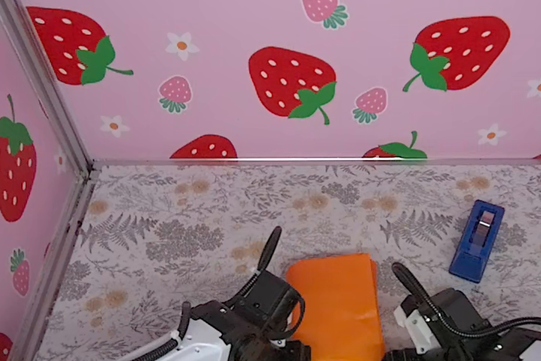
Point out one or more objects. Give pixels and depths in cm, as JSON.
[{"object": "blue tape dispenser", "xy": [470, 259], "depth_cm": 99.7}]
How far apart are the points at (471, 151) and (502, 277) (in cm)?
33.9
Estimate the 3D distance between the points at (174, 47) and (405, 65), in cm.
45.2
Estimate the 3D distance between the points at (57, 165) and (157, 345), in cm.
78.5
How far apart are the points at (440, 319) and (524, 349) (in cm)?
10.5
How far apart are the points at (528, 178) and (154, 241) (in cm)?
81.5
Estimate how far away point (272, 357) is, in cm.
74.5
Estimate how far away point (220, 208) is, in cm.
115.9
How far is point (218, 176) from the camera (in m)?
1.218
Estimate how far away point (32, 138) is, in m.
1.068
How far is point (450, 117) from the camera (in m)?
1.188
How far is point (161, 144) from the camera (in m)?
1.232
